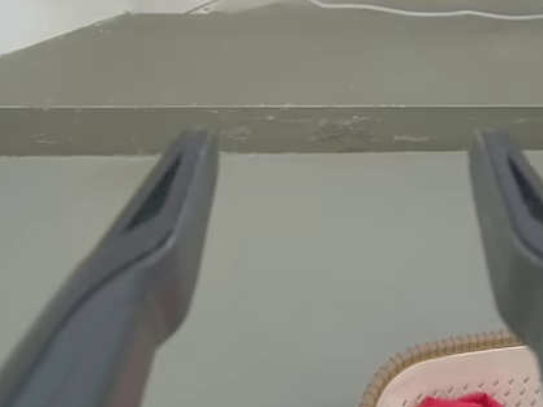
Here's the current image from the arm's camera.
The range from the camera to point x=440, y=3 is 101cm.
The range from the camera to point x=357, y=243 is 73cm.
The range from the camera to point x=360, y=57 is 88cm.
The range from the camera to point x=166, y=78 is 84cm.
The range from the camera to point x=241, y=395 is 60cm.
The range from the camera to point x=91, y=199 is 78cm.
